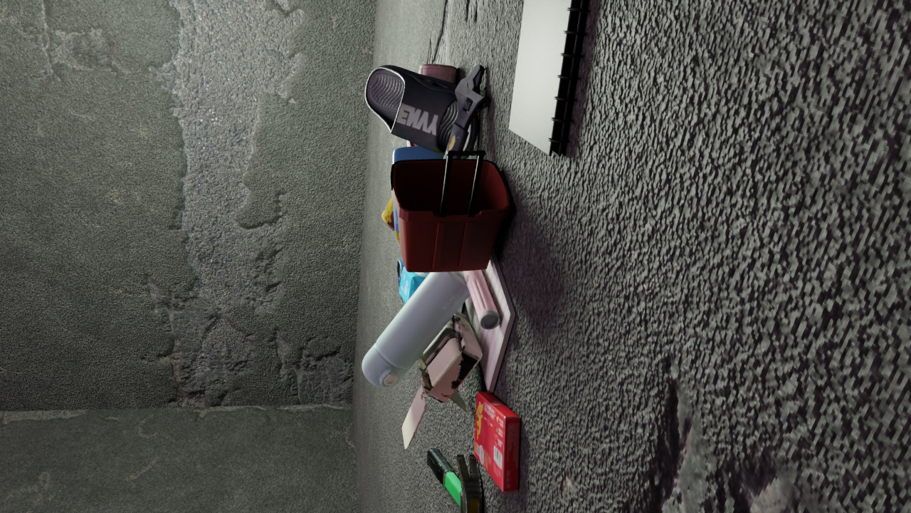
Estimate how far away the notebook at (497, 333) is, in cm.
90.8
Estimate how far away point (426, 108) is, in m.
0.999
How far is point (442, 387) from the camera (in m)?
0.899
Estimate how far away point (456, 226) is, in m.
0.757
